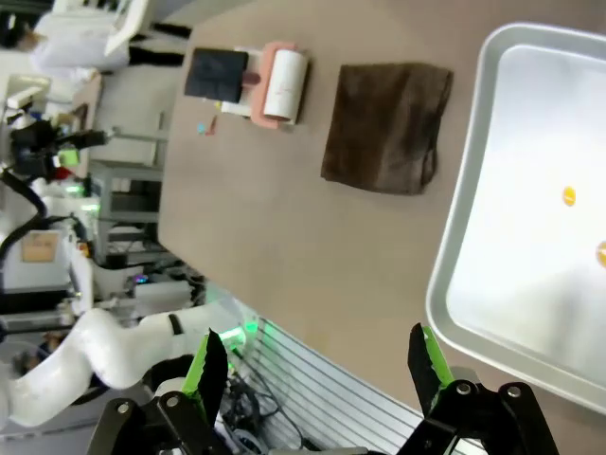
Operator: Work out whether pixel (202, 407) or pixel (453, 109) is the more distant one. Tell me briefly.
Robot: pixel (453, 109)
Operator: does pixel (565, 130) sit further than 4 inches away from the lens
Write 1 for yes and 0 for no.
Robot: 1
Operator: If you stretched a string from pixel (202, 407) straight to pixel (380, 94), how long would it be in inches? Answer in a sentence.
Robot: That's roughly 16.1 inches.
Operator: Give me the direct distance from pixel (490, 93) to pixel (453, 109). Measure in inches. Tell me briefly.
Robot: Just about 2.0 inches.
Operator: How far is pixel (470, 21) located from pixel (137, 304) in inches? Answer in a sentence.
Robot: That's roughly 92.5 inches.
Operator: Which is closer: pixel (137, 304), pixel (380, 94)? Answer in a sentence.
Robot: Pixel (380, 94) is closest.
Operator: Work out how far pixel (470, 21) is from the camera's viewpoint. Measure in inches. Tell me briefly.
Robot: Roughly 12.8 inches.
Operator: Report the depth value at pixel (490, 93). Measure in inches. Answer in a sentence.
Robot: Pixel (490, 93) sits about 12.3 inches away.
